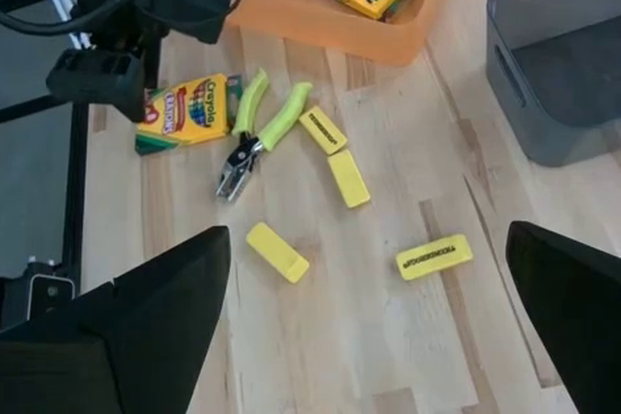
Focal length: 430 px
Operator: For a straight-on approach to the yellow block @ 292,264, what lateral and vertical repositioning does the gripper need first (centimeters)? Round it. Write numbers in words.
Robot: Five centimetres left; fourteen centimetres down.
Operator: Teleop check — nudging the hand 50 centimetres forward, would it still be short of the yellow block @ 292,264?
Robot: No.
